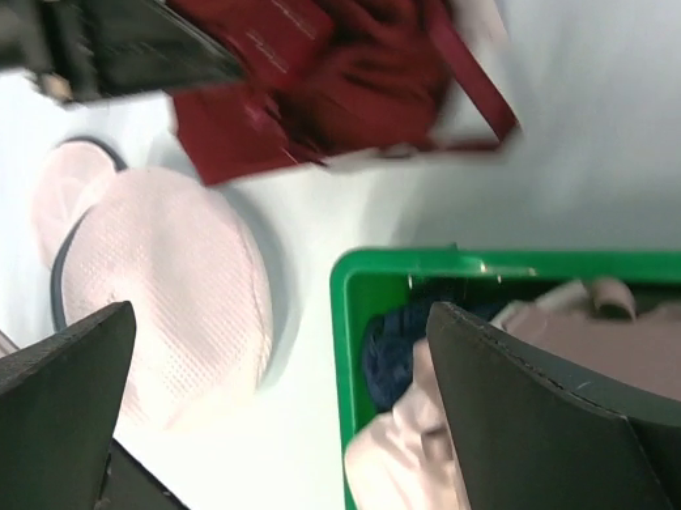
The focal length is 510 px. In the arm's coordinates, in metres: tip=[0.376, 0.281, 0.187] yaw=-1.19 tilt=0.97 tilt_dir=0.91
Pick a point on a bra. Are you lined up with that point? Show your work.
Bra: at (305, 55)
Spot straight below the gripper: (422, 261)
Gap right in the image ≈ -0.056 m
Gap up in the image ≈ 0.101 m
Image right, in the arm's axes = (cos(yaw), sin(yaw)) = (cos(-1.19), sin(-1.19)) = (0.372, -0.928)
Image up, in the arm's axes = (-sin(yaw), cos(yaw)) = (0.928, 0.372)
Move = gap right · image right + gap up · image up = -0.056 · (0.372, -0.928) + 0.101 · (0.928, 0.372) = (0.073, 0.090) m
New position = tip + move = (0.376, 0.281) + (0.073, 0.090) = (0.449, 0.371) m
Distance to move = √(0.073² + 0.090²) = 0.116 m
Lined up (within 0.02 m)? 0.116 ≥ 0.02, so no
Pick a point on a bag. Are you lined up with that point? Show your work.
Bag: at (167, 290)
Spot straight below the gripper: (422, 261)
Gap right in the image ≈ -0.176 m
Gap up in the image ≈ -0.031 m
Image right, in the arm's axes = (cos(yaw), sin(yaw)) = (cos(-1.19), sin(-1.19)) = (0.372, -0.928)
Image up, in the arm's axes = (-sin(yaw), cos(yaw)) = (0.928, 0.372)
Move = gap right · image right + gap up · image up = -0.176 · (0.372, -0.928) + (-0.031) · (0.928, 0.372) = (-0.094, 0.152) m
New position = tip + move = (0.376, 0.281) + (-0.094, 0.152) = (0.282, 0.433) m
Distance to move = √((-0.094)² + 0.152²) = 0.179 m
Lined up (within 0.02 m)? 0.179 ≥ 0.02, so no
